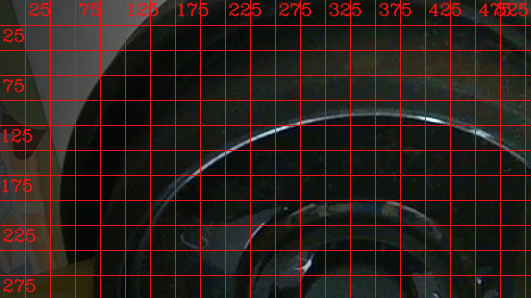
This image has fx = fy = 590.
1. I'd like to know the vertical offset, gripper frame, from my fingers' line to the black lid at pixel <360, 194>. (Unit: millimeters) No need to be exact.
The black lid at pixel <360, 194> is 27 mm up.
